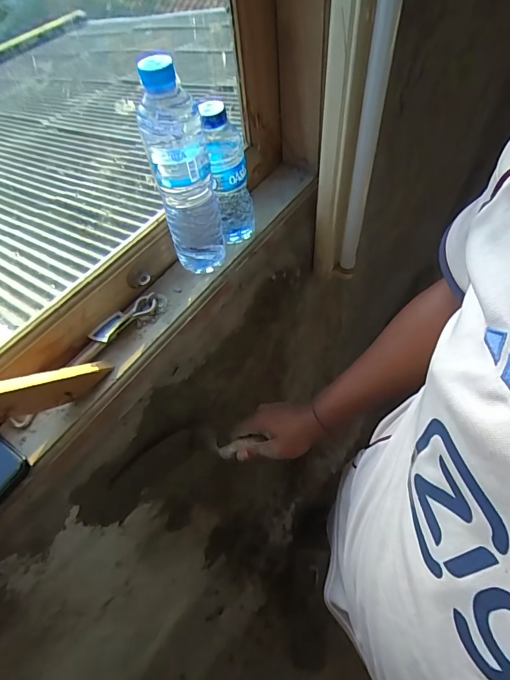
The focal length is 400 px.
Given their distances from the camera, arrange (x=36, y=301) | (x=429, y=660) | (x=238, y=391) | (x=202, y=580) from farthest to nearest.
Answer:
(x=36, y=301)
(x=202, y=580)
(x=238, y=391)
(x=429, y=660)

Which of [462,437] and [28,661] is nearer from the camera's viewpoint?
[462,437]

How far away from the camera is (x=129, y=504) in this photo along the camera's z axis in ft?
1.830

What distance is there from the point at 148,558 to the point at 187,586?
41.0cm

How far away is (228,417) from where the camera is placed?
0.691 meters

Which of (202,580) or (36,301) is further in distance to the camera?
(36,301)

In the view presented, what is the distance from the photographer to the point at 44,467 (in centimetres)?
40.5

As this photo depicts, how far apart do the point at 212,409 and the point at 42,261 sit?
6.222 feet

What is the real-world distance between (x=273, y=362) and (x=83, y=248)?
177.6cm

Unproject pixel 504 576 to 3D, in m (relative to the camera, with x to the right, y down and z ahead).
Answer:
(0.122, 0.115, 0.195)

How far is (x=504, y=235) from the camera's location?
0.213 m

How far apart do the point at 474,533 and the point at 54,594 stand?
0.529 m

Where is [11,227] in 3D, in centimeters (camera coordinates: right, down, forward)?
(-144.3, -67.0, 236.9)

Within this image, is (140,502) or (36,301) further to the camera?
(36,301)

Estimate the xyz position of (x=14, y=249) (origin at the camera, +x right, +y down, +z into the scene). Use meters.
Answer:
(-1.325, -0.501, 2.201)

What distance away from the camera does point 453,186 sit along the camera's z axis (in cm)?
146.2

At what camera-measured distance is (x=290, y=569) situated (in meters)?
1.231

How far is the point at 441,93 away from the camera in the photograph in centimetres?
86.9

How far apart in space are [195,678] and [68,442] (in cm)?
104.9

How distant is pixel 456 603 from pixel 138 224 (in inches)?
93.00

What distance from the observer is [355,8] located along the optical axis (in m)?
0.412

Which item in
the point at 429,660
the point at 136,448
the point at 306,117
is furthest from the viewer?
the point at 306,117

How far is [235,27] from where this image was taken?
45.6 centimetres
